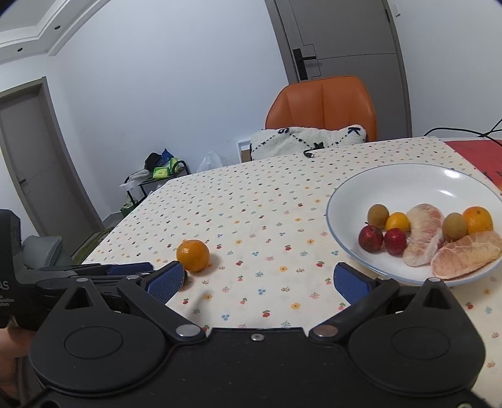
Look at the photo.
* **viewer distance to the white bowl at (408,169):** 0.26 m.
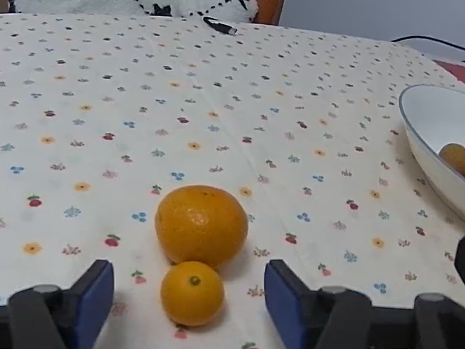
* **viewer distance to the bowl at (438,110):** 0.34 m.
